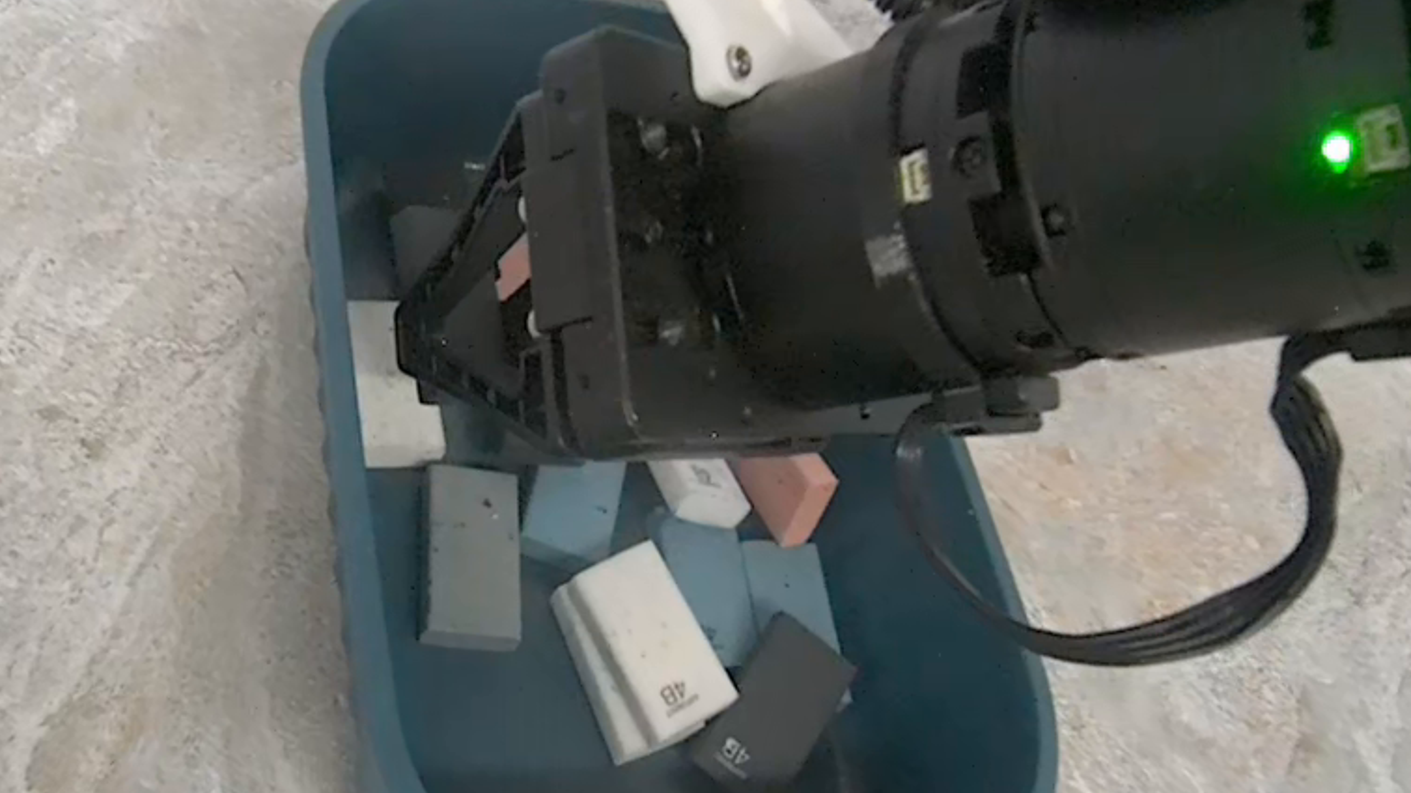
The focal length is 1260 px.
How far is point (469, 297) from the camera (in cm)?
28.0
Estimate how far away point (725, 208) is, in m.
0.22
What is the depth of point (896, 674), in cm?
33.1
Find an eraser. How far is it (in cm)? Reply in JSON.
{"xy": [469, 499], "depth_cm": 32.7}
